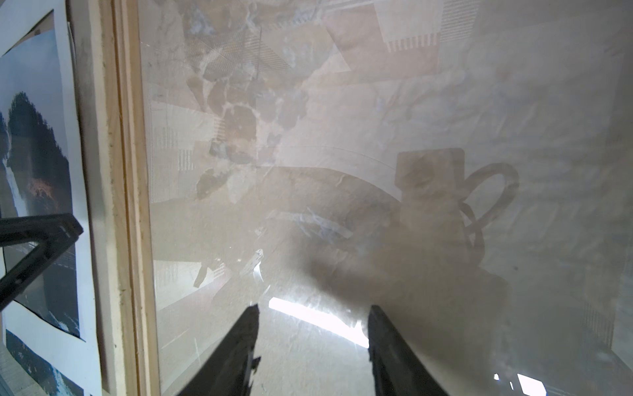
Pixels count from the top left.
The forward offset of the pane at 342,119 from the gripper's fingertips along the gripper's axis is 4 cm.
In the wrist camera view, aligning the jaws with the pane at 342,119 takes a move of 1 cm right and 7 cm up.
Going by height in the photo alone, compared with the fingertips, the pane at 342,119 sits higher.
